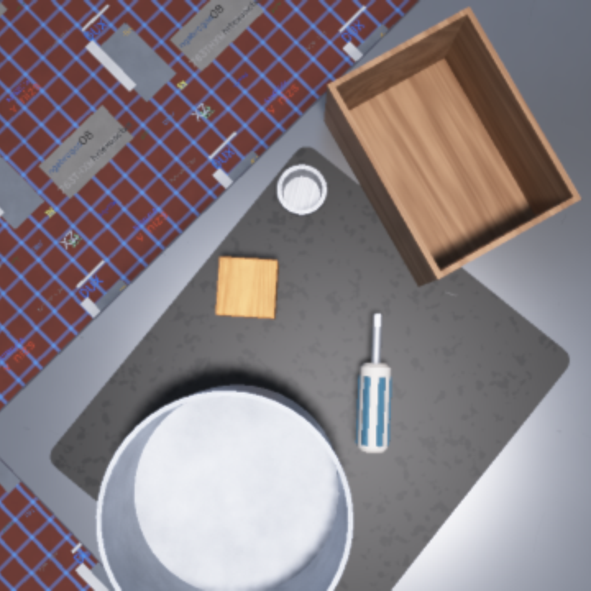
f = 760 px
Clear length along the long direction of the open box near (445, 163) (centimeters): 15
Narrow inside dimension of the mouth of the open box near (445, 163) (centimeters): 11
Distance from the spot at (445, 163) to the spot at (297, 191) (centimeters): 12
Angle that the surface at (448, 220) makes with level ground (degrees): 0
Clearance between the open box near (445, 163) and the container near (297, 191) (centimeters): 3
